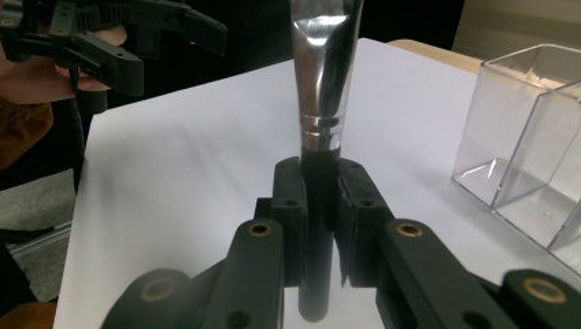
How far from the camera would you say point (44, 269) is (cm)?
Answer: 107.9
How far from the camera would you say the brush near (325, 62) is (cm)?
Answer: 6.6
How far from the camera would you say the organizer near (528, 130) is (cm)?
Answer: 17.7
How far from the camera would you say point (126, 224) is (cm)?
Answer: 25.9
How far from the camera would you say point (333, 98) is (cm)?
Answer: 7.0
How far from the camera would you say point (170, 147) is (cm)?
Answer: 34.9
